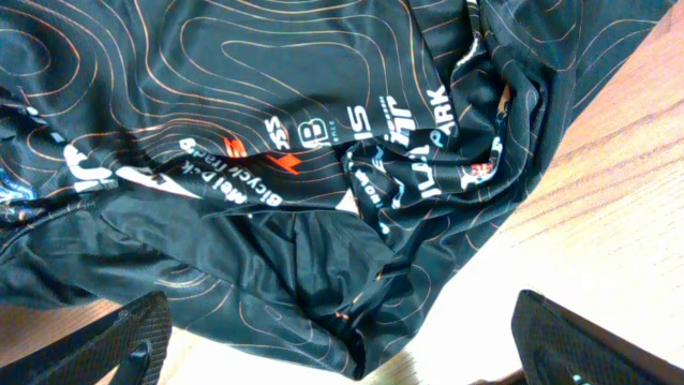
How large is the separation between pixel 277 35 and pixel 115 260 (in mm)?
206

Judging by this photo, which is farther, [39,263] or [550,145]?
[39,263]

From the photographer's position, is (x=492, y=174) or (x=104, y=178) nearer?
(x=492, y=174)

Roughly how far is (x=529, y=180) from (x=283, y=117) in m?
0.169

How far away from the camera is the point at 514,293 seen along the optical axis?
0.958 ft

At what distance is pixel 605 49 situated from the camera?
233mm

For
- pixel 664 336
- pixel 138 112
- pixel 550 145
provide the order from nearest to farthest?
pixel 550 145, pixel 138 112, pixel 664 336

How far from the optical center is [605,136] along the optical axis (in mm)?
258

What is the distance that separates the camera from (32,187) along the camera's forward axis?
24.8cm

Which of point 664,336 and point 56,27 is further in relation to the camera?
point 664,336

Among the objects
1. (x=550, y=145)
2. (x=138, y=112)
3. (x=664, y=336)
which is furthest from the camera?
(x=664, y=336)

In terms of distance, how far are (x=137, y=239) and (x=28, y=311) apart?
0.128 meters

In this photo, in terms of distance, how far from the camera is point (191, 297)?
0.275m

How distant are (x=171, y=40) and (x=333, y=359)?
0.256m

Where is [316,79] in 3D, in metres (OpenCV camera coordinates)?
(-0.017, -0.077, 0.237)

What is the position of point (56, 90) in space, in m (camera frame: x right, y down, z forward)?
(-0.181, -0.065, 0.216)

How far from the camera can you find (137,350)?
3.19 inches

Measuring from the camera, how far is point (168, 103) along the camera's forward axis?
0.785 ft

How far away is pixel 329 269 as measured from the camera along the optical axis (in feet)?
0.872

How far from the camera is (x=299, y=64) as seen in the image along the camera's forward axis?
235mm

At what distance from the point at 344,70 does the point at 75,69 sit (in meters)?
0.176

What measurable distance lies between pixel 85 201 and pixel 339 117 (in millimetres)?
196

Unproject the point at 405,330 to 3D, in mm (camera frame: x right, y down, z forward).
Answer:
(49, 106, 267)
